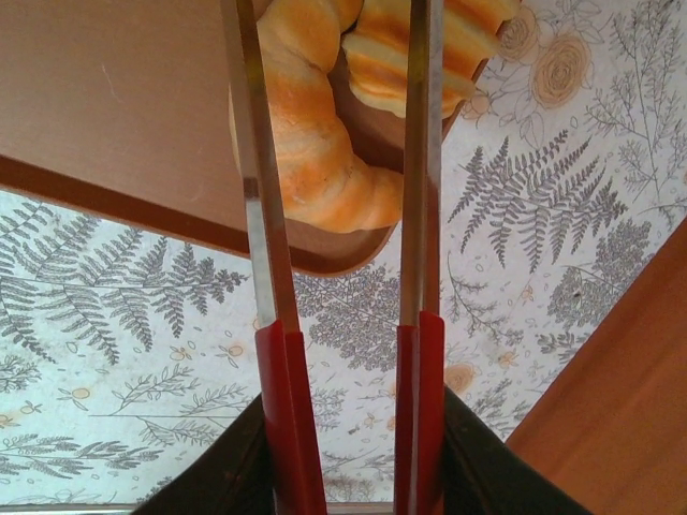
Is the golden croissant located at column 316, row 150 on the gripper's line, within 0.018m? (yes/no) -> No
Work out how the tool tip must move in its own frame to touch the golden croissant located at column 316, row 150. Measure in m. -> Left by 0.014m; up by 0.035m; forward by 0.101m
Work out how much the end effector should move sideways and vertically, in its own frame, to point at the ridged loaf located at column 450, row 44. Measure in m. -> Right by 0.040m; up by 0.074m
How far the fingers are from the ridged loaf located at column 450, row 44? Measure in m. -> About 0.145m
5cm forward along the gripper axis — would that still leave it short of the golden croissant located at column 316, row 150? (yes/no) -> Yes
